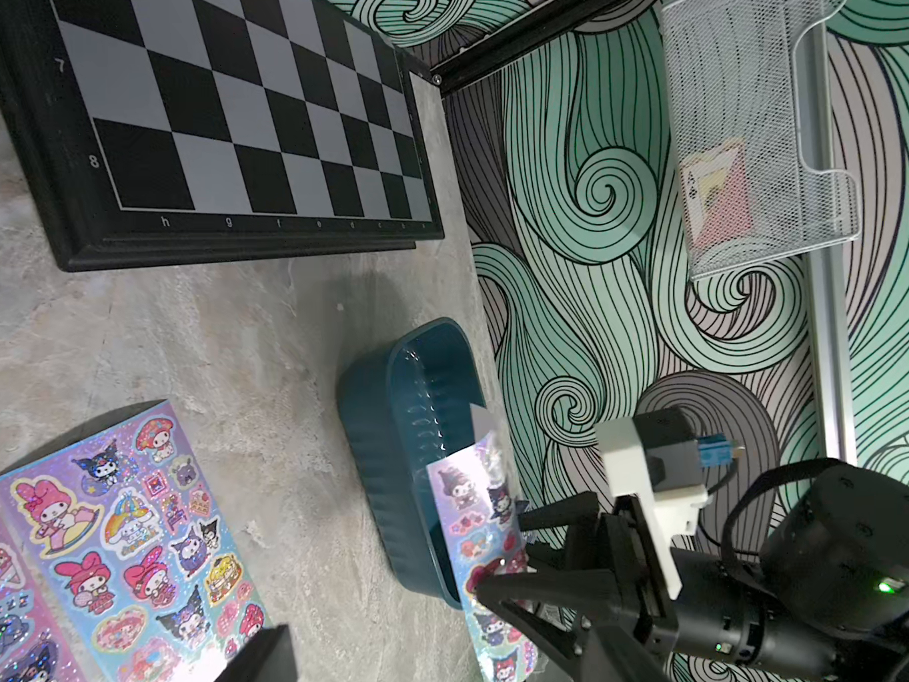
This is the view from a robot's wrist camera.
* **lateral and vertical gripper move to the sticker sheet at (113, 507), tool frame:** left: 0.173 m, down: 0.071 m
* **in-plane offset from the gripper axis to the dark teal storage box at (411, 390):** left: 0.031 m, down: 0.128 m
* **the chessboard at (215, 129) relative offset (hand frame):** left: 0.137 m, up: 0.097 m, forward: 0.248 m
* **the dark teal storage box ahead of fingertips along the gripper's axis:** 0.359 m
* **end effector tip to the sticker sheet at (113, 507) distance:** 0.224 m
